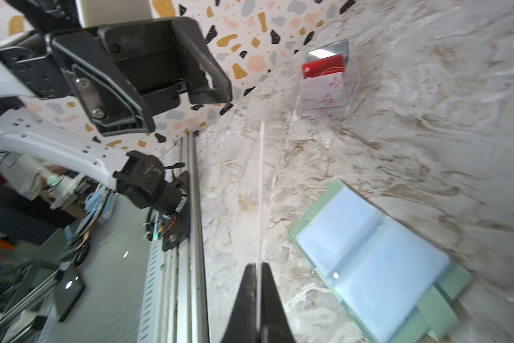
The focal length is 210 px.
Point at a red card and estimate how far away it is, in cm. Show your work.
Pixel: (331, 65)
Opposite edges: (302, 70), (344, 62)
Size in the image = sqrt((344 - 302)^2 + (70 - 62)^2) = 43 px
True size: about 8.2 cm
Distance from the camera = focal length * true size / size in the image = 210 * 8.2 / 43 = 40.0 cm
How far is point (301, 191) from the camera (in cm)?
33.6
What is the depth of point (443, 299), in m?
0.175
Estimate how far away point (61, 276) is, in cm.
61.2
